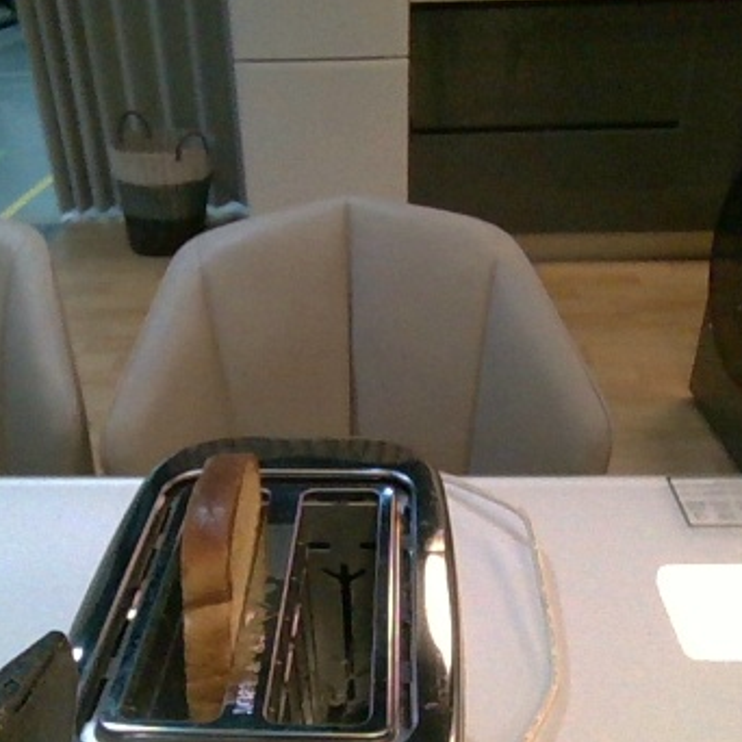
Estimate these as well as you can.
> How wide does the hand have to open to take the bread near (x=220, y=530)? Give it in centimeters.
2.5 centimeters
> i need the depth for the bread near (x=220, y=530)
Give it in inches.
13.2 inches
